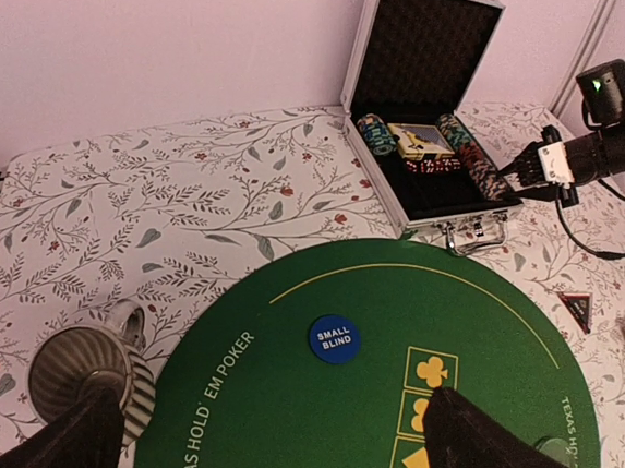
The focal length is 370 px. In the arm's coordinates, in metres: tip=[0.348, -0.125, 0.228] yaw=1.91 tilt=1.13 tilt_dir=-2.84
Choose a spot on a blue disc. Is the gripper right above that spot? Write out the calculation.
Blue disc: pixel (335, 338)
Where the gripper would land: (253, 458)
Gap right in the image: about 0.075 m
Gap up in the image: about 0.109 m
Image right, in the arm's axes = (cos(yaw), sin(yaw)) = (cos(1.91), sin(1.91)) = (-0.333, 0.943)
Image up, in the arm's axes = (-sin(yaw), cos(yaw)) = (-0.943, -0.333)
Move = gap right * image right + gap up * image up = 0.075 * (-0.333, 0.943) + 0.109 * (-0.943, -0.333) = (-0.128, 0.034) m
Target = tip + move = (0.348, -0.125) + (-0.128, 0.034) = (0.220, -0.091) m
Distance to move = sqrt((-0.128)^2 + 0.034^2) = 0.132 m
Lined up (within 0.02 m)? 0.132 >= 0.02, so no
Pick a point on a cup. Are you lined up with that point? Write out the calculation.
Cup: pixel (83, 358)
Where the gripper would land: (253, 458)
Gap right in the image: about -0.143 m
Gap up in the image: about 0.065 m
Image right, in the arm's axes = (cos(yaw), sin(yaw)) = (cos(1.91), sin(1.91)) = (-0.333, 0.943)
Image up, in the arm's axes = (-sin(yaw), cos(yaw)) = (-0.943, -0.333)
Move = gap right * image right + gap up * image up = -0.143 * (-0.333, 0.943) + 0.065 * (-0.943, -0.333) = (-0.014, -0.156) m
Target = tip + move = (0.348, -0.125) + (-0.014, -0.156) = (0.334, -0.281) m
Distance to move = sqrt((-0.014)^2 + (-0.156)^2) = 0.157 m
Lined up (within 0.02 m)? 0.157 >= 0.02, so no
